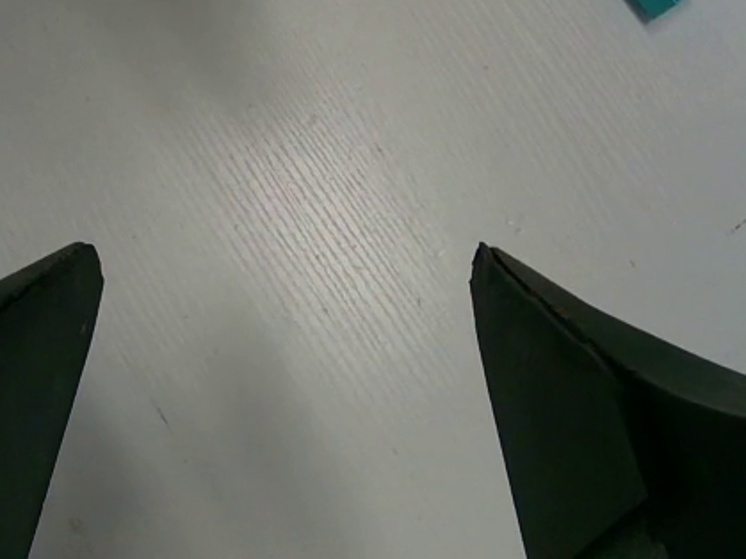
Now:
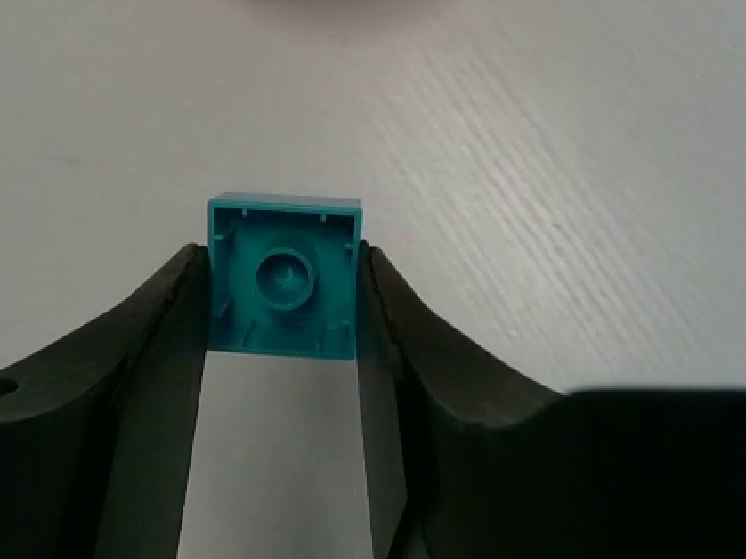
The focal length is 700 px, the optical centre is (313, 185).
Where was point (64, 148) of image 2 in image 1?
out of view
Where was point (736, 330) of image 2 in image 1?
[612, 163]
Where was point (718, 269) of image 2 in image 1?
[601, 116]
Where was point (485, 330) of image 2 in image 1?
[423, 152]
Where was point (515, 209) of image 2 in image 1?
[450, 55]
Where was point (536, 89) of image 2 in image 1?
out of view
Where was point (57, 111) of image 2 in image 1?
out of view
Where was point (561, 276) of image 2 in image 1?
[485, 113]
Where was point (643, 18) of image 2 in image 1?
out of view
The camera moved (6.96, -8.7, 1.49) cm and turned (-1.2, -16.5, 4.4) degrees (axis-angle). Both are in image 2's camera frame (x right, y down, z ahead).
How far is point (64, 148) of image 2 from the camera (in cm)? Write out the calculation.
Same point in image 1: out of view, so can't triangulate
Estimated depth ≈ 32.2 cm
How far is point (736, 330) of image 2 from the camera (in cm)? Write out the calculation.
Same point in image 1: (612, 163)
Lens distortion: small
With the camera's turn undone = (612, 163) rotated by (1.2, 16.5, -4.4) degrees = (889, 106)
Disparity in y = 106 − 330 = -224 px
Pixels from centre = 106 − 185 = -79 px
Depth = (focal length × move down − pixels from centre × move ahead) / disparity = (700 × (-8.7) − (-79) × 1.49) / (-224) = (-6090 − (-117.71)) / (-224) = -5972.29 / (-224) = 26.7 cm
